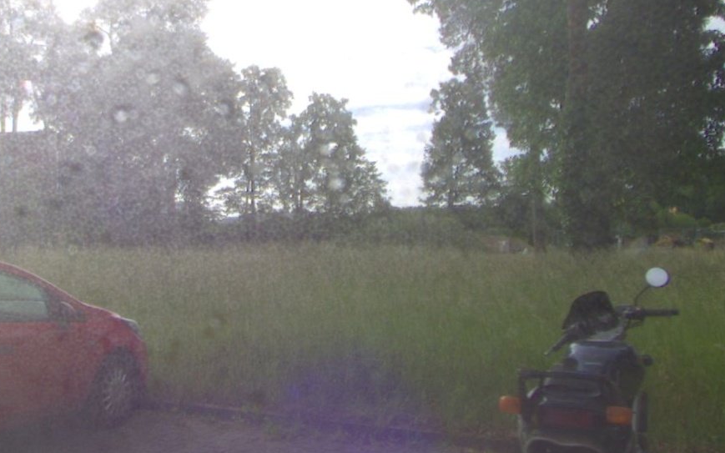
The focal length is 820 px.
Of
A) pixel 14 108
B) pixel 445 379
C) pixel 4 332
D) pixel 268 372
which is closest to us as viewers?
pixel 4 332

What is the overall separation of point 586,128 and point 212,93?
31.9m

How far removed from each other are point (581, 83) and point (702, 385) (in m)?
18.6

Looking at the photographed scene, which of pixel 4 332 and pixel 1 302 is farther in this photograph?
pixel 1 302

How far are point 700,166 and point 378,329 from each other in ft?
71.3

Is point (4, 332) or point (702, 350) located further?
point (702, 350)

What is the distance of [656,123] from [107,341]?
641 inches

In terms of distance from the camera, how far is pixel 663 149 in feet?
66.4

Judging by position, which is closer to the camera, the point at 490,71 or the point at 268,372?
the point at 268,372

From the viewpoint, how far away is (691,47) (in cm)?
2034

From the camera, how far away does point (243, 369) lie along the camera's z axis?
289 inches

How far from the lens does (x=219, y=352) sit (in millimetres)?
7783

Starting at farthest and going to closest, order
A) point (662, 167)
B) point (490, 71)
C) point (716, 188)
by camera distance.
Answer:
point (490, 71) > point (716, 188) > point (662, 167)

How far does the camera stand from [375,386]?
6.92 meters

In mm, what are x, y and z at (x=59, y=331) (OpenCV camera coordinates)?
(-2254, 758, 5808)

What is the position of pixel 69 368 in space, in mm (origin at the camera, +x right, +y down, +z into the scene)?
(-2185, 1028, 5847)

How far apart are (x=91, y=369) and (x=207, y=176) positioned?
50.2m

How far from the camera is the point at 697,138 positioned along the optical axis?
20.6 m

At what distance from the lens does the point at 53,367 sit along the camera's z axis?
5.68m

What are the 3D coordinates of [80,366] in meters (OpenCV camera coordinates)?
(-2.14, 1.03, 5.96)

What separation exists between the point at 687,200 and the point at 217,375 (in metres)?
23.0

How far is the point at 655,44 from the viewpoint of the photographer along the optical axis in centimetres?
1915

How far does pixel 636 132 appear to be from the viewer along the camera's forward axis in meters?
19.7
